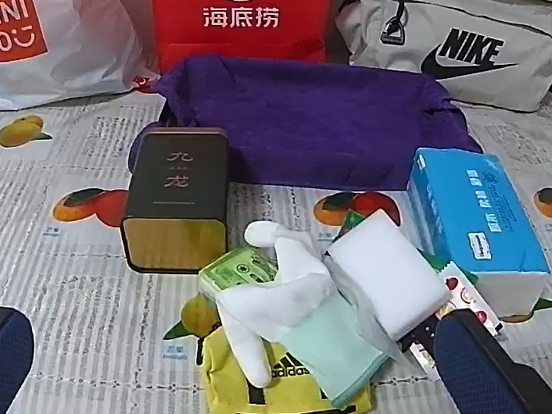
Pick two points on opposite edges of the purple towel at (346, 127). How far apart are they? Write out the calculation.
True size ≈ 34.3 cm
Opposite edges: (162, 113), (471, 137)
Apparent size = sqrt((471 - 162)^2 + (137 - 113)^2) = 310 px
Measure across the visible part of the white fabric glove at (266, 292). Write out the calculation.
True size ≈ 8.7 cm
Opposite edges: (230, 344), (307, 236)
Apparent size = sqrt((307 - 230)^2 + (344 - 236)^2) = 133 px
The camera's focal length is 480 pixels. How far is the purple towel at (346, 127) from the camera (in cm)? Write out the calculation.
Depth = focal length * true size / apparent size = 480 * 34.3 / 310 = 53.1 cm
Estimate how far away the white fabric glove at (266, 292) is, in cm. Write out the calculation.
Depth = focal length * true size / apparent size = 480 * 8.7 / 133 = 31.4 cm
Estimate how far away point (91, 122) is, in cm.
55.7
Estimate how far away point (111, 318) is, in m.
0.343
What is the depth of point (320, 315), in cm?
28.8
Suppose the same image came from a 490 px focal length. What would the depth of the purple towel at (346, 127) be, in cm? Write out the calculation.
Depth = focal length * true size / apparent size = 490 * 34.3 / 310 = 54.2 cm
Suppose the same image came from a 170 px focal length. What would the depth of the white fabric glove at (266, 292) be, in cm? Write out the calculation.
Depth = focal length * true size / apparent size = 170 * 8.7 / 133 = 11.1 cm
